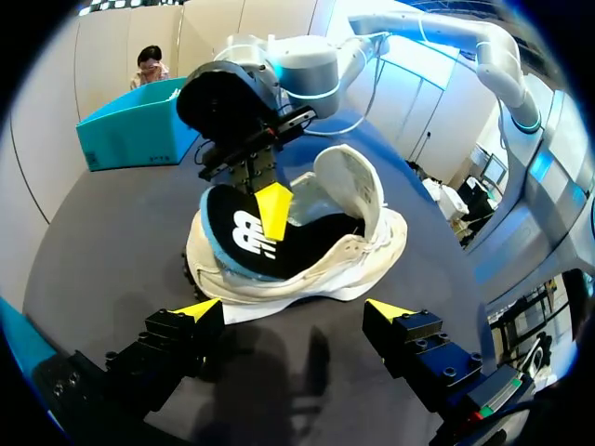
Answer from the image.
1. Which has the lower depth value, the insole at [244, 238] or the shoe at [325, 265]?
The insole is the nearer one.
